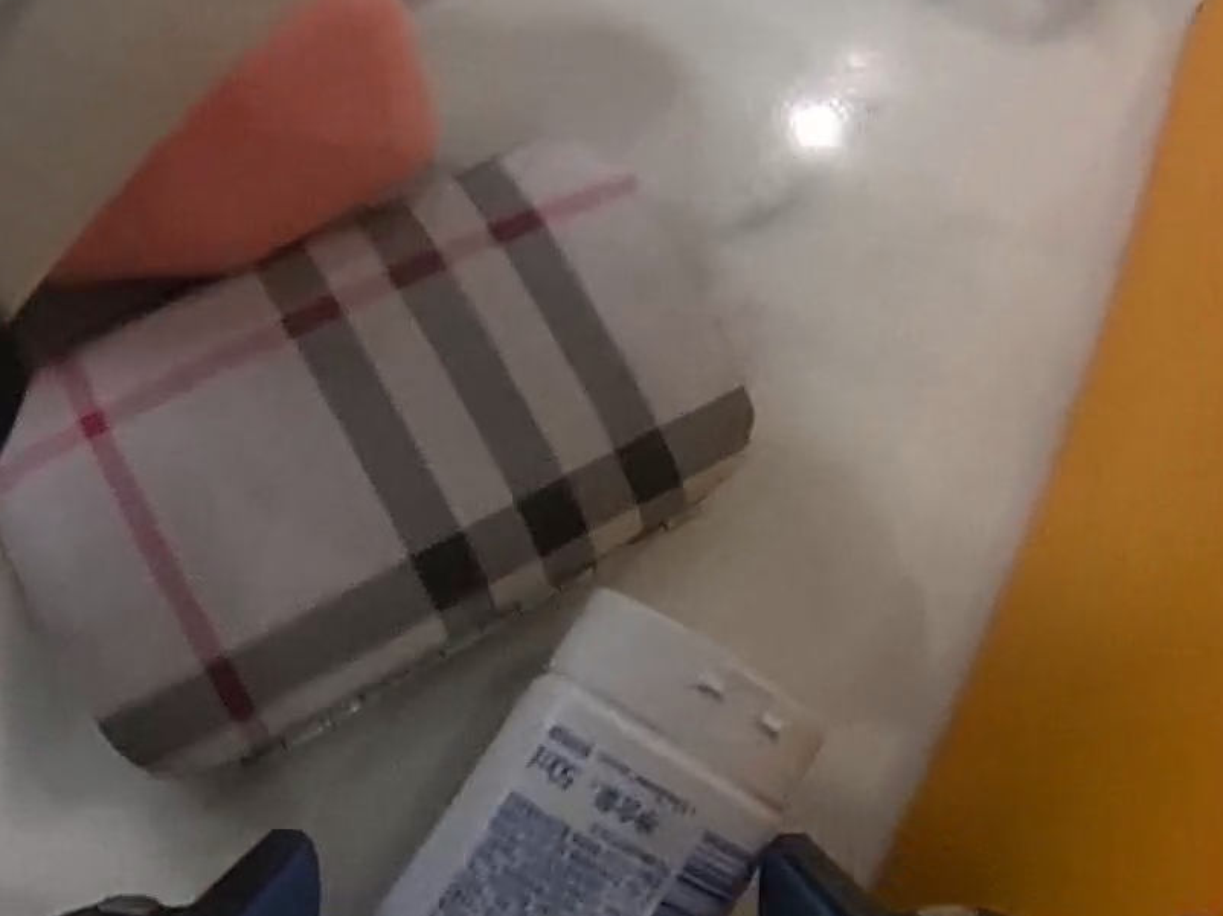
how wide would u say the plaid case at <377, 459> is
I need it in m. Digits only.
0.060
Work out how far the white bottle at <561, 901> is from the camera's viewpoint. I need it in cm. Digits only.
14.4
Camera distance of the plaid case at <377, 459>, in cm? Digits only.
14.9
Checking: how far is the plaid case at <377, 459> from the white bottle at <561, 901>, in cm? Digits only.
6.2
